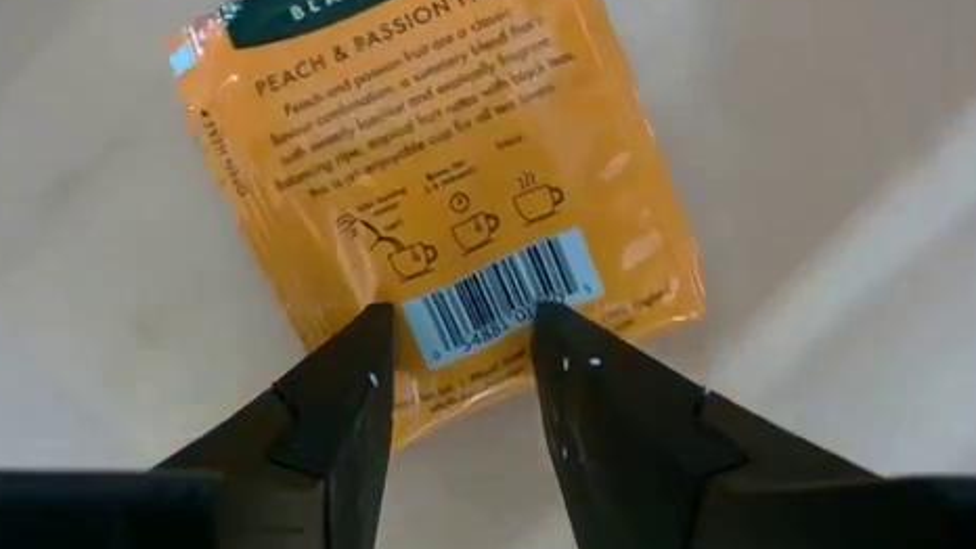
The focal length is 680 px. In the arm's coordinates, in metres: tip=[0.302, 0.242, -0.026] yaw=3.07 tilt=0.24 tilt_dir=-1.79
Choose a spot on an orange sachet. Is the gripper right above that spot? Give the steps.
Orange sachet: pixel (436, 149)
Spot straight below the gripper: (472, 337)
Error right in the image ≈ -0.007 m
Error up in the image ≈ 0.031 m
Image right, in the arm's axes = (cos(yaw), sin(yaw)) = (cos(3.07), sin(3.07)) = (-0.997, 0.072)
Image up, in the arm's axes = (-sin(yaw), cos(yaw)) = (-0.072, -0.997)
Move = error right · image right + error up · image up = -0.007 · (-0.997, 0.072) + 0.031 · (-0.072, -0.997) = (0.005, -0.031) m
Goal = tip + move = (0.302, 0.242) + (0.005, -0.031) = (0.307, 0.211) m
Distance to move = √(0.005² + (-0.031)²) = 0.031 m
Lined up (within 0.02 m)? 0.031 ≥ 0.02, so no
